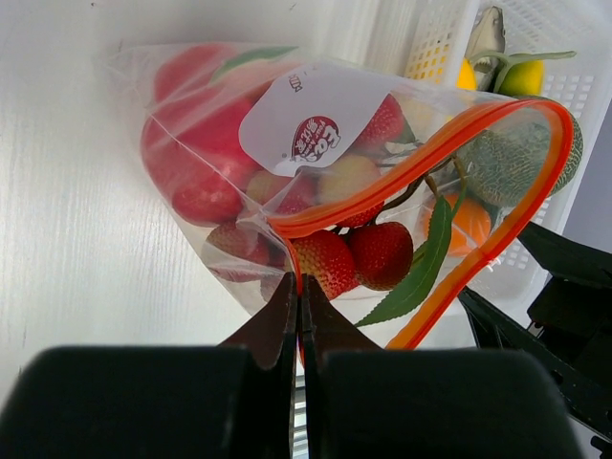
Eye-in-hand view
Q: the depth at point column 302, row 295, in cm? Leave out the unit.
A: 11.9
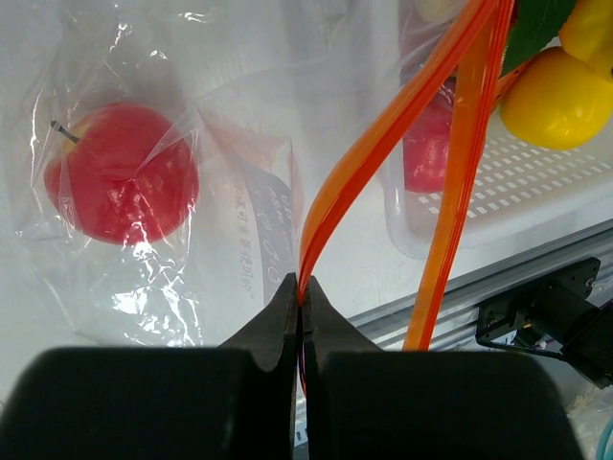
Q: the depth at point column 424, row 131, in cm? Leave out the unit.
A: 24.3
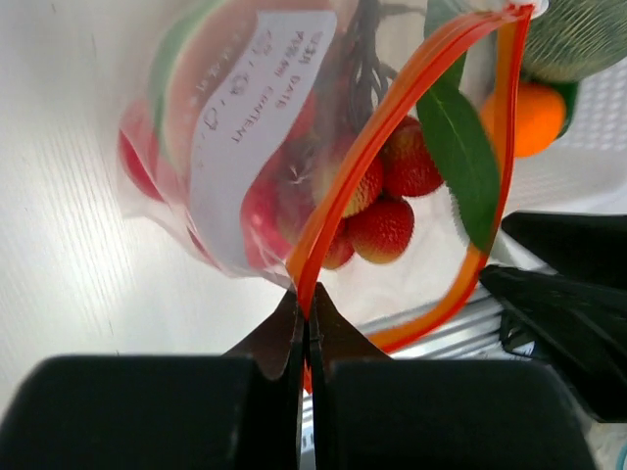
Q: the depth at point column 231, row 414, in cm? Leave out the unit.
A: 3.2
